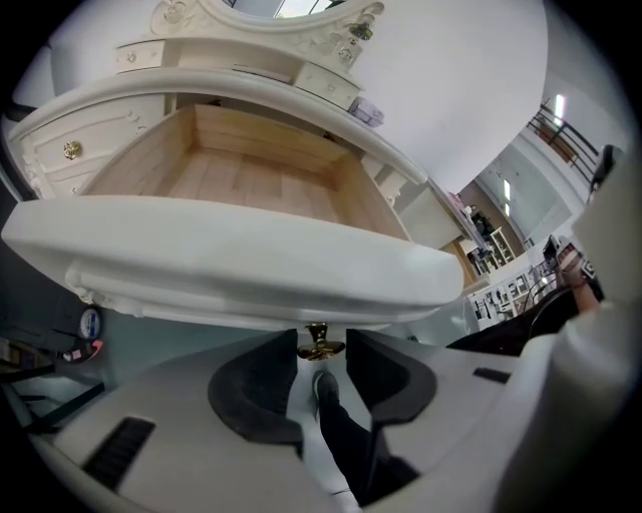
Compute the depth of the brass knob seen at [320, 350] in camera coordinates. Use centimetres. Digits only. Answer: 9
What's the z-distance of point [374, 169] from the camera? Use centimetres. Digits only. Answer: 30
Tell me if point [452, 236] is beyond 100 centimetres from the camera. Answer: nope
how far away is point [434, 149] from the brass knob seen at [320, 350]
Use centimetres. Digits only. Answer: 110
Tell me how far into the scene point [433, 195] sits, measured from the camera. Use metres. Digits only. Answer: 0.62
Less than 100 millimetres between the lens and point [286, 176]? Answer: nope
